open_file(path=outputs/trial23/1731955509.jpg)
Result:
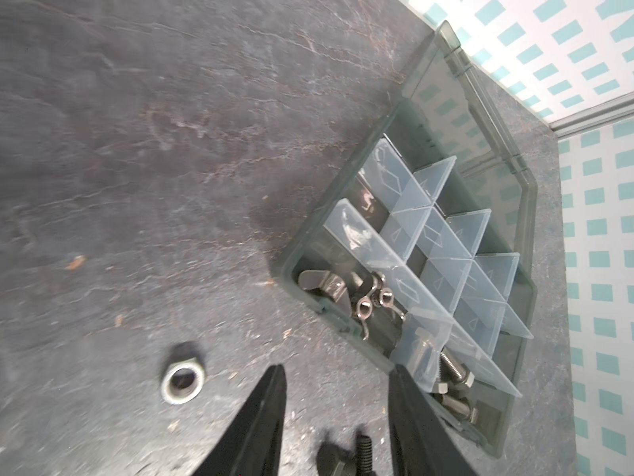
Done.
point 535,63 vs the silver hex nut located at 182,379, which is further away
Point 535,63
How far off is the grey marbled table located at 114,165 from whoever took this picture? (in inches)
7.0 inches
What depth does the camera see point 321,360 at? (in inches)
9.2 inches
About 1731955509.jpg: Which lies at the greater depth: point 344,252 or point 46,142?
Point 344,252
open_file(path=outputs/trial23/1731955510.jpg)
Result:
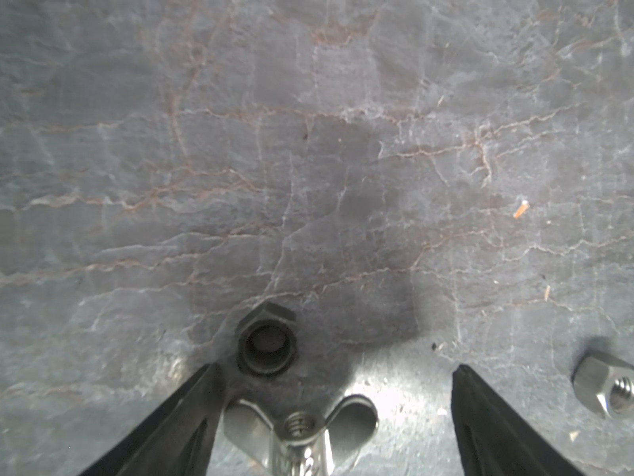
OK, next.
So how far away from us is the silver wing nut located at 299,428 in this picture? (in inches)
3.8 inches
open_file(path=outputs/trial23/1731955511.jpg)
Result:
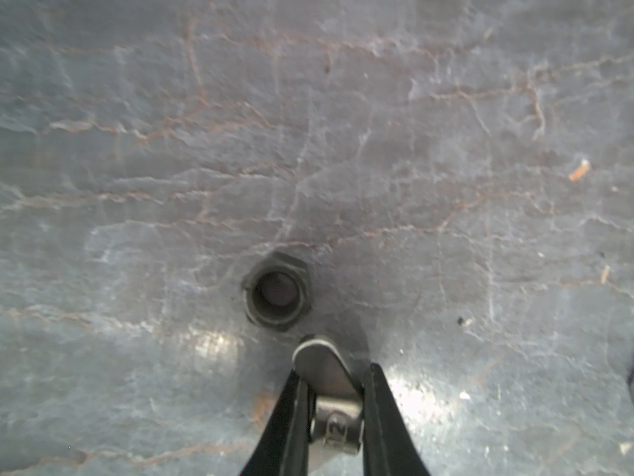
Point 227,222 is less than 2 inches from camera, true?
No
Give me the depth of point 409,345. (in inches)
3.9 inches
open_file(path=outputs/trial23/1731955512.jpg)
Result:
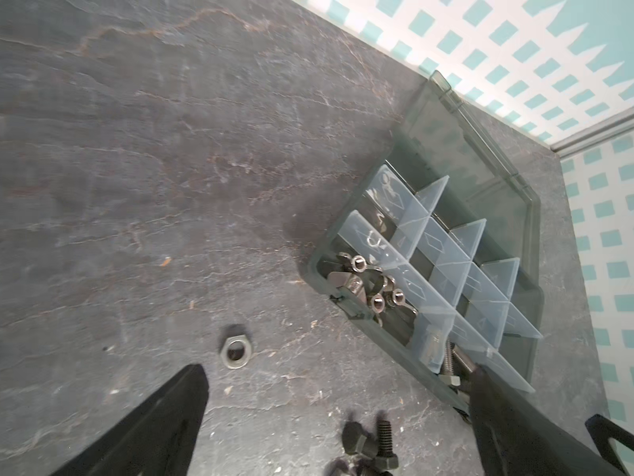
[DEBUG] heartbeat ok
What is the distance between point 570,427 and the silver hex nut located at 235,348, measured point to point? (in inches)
20.6 inches
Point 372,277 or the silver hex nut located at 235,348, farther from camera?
Point 372,277
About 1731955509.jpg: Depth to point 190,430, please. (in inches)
7.3 inches
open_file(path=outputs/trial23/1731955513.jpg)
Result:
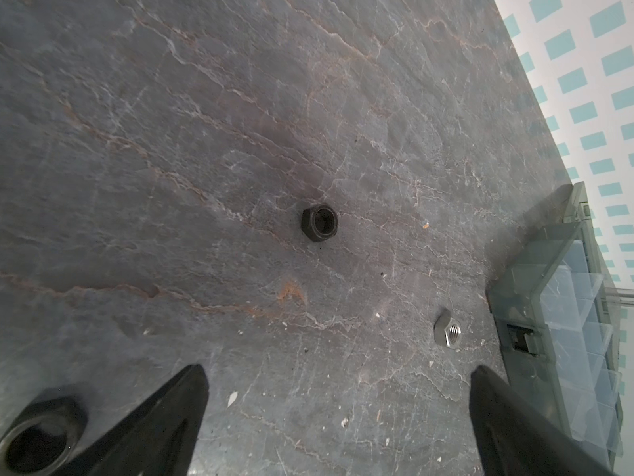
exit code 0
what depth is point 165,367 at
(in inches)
5.1 inches
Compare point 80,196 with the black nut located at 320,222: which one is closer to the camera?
Point 80,196
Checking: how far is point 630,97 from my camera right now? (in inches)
14.3 inches
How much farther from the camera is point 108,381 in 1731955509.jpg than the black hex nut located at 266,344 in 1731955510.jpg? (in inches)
2.9 inches
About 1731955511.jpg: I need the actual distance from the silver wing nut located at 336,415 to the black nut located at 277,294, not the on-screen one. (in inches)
1.5 inches
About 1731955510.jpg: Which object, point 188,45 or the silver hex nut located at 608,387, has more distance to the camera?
The silver hex nut located at 608,387
